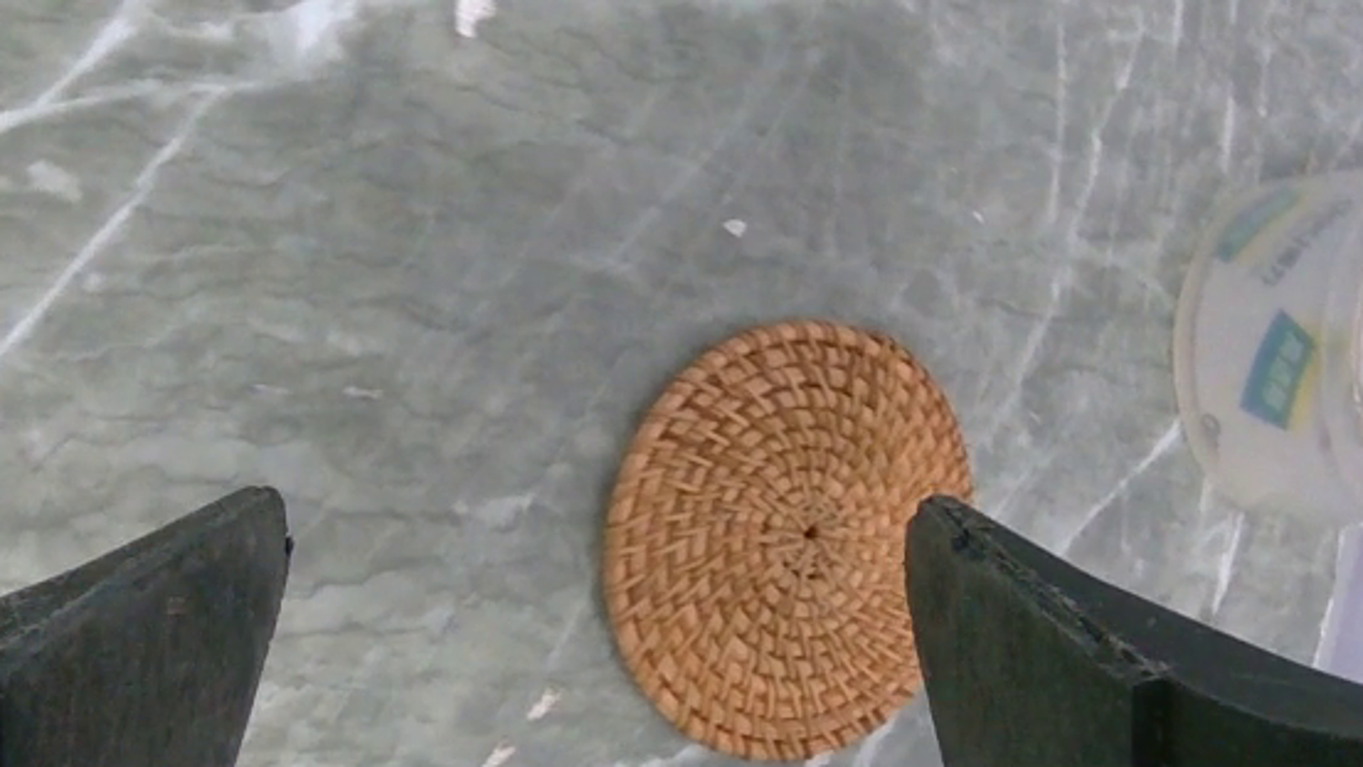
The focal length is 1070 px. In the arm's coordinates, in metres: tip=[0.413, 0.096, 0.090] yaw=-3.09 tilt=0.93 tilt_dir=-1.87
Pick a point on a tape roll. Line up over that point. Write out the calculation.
Tape roll: pixel (1359, 304)
Spot straight below the gripper: (444, 463)
Gap right in the picture ≈ 0.241 m
Gap up in the picture ≈ 0.036 m
Picture right, in the arm's axes = (cos(yaw), sin(yaw)) = (cos(-3.09), sin(-3.09)) = (-0.999, -0.052)
Picture up, in the arm's axes = (-sin(yaw), cos(yaw)) = (0.052, -0.999)
Move = gap right × picture right + gap up × picture up = 0.241 × (-0.999, -0.052) + 0.036 × (0.052, -0.999) = (-0.239, -0.048) m
Target = tip + move = (0.413, 0.096) + (-0.239, -0.048) = (0.174, 0.048) m
Length of the move = √((-0.239)² + (-0.048)²) = 0.244 m
Lined up already (within 0.02 m)? 0.244 ≥ 0.02, so no
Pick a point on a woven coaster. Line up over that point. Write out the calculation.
Woven coaster: pixel (794, 447)
Spot straight below the gripper: (444, 463)
Gap right in the picture ≈ 0.084 m
Gap up in the picture ≈ 0.000 m
Picture right, in the arm's axes = (cos(yaw), sin(yaw)) = (cos(-3.09), sin(-3.09)) = (-0.999, -0.052)
Picture up, in the arm's axes = (-sin(yaw), cos(yaw)) = (0.052, -0.999)
Move = gap right × picture right + gap up × picture up = 0.084 × (-0.999, -0.052) + 0.000 × (0.052, -0.999) = (-0.084, -0.004) m
Target = tip + move = (0.413, 0.096) + (-0.084, -0.004) = (0.329, 0.092) m
Length of the move = √((-0.084)² + (-0.004)²) = 0.084 m
Lined up already (within 0.02 m)? 0.084 ≥ 0.02, so no
